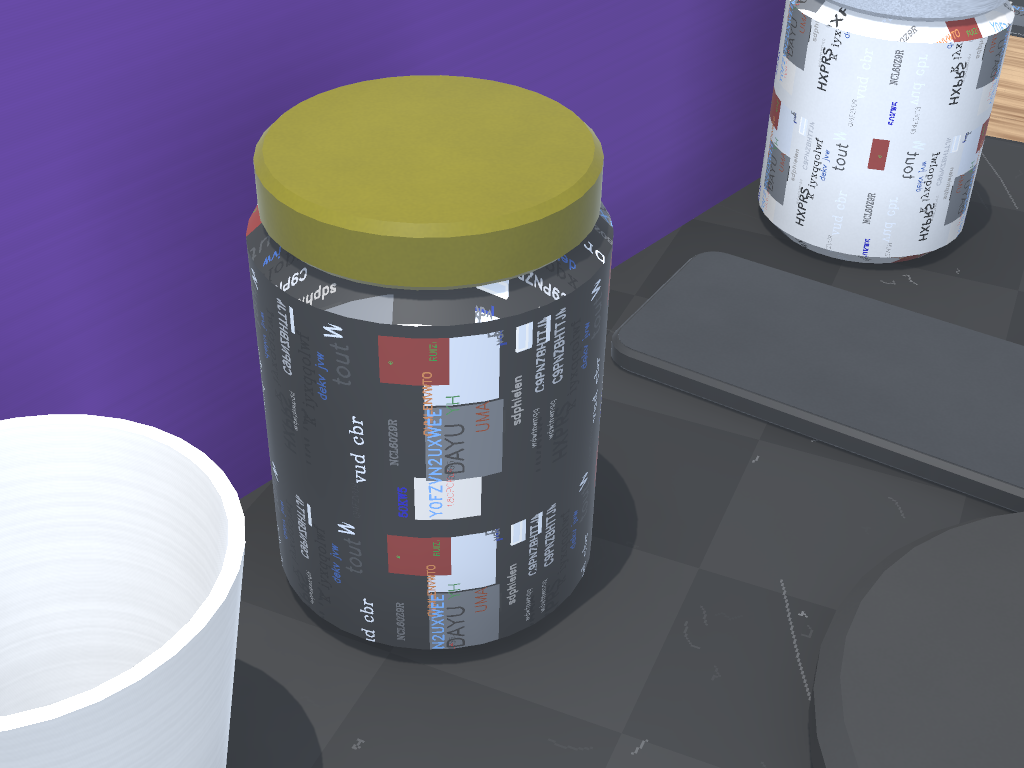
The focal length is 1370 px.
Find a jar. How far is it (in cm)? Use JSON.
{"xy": [431, 353], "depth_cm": 27.2}
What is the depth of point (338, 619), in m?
0.324
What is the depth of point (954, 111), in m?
0.443
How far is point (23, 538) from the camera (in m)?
0.281
